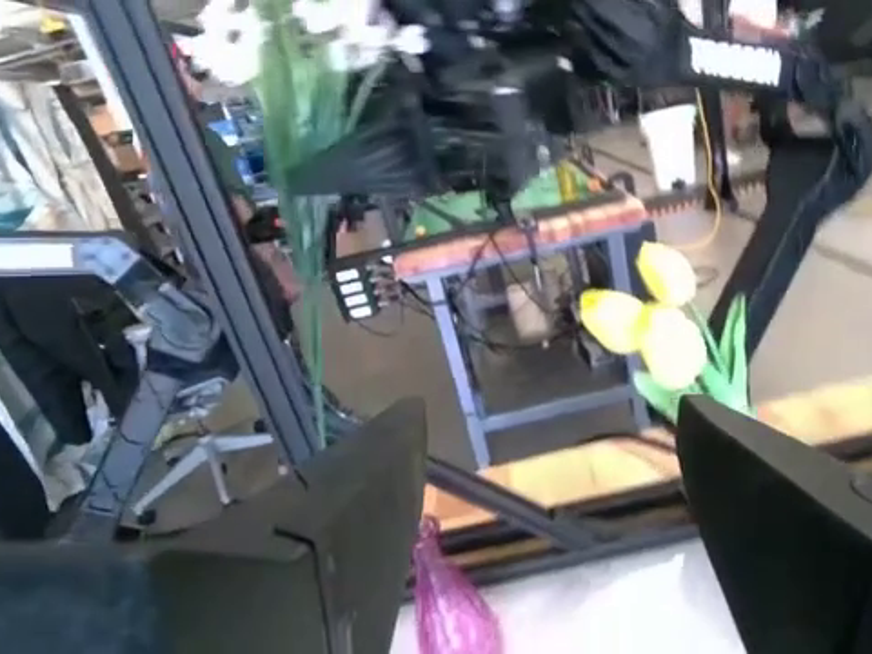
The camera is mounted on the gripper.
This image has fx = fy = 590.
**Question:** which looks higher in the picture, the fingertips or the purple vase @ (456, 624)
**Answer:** the fingertips

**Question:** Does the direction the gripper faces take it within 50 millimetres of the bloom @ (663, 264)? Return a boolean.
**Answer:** false

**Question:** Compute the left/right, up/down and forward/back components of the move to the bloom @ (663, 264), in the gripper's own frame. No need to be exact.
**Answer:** right: 106 millimetres; down: 50 millimetres; forward: 300 millimetres

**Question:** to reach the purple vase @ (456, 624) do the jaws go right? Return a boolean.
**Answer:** false

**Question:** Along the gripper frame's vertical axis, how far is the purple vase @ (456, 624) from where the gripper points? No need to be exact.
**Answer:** down: 338 millimetres

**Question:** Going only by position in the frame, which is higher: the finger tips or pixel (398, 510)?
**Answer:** the finger tips

